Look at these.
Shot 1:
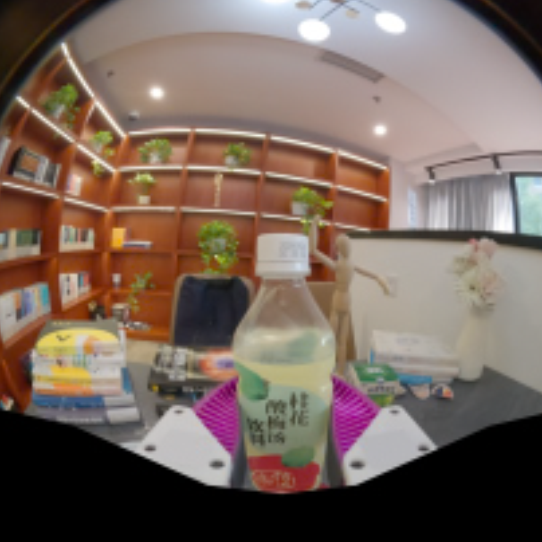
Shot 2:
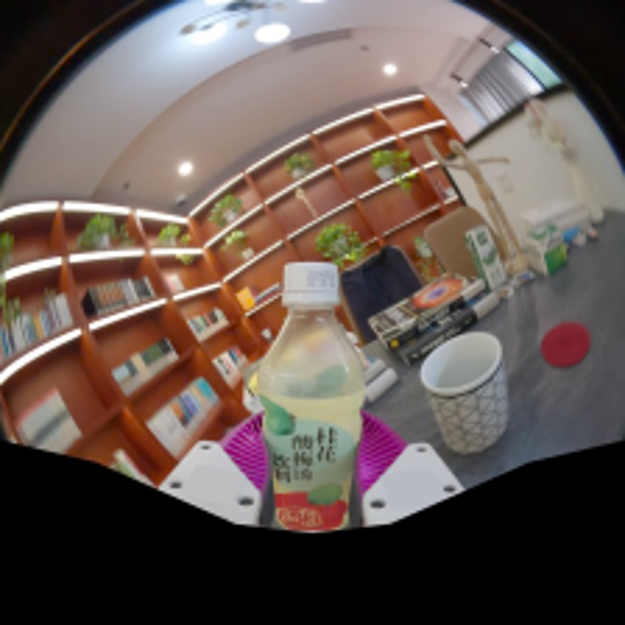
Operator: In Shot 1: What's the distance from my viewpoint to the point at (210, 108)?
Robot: 1.88 m
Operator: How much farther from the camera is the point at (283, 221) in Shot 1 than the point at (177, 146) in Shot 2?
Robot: 1.02 m
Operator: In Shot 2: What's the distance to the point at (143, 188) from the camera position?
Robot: 1.63 m
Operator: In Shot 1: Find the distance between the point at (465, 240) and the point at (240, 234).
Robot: 2.07 m
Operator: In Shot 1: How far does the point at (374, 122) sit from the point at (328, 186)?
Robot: 0.92 m
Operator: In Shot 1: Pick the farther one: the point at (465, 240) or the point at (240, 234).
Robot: The point at (240, 234)
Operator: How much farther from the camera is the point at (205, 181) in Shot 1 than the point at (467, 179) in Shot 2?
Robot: 1.26 m
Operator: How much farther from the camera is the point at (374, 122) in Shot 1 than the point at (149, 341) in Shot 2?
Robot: 0.32 m
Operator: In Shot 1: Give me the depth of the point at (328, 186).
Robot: 2.44 m
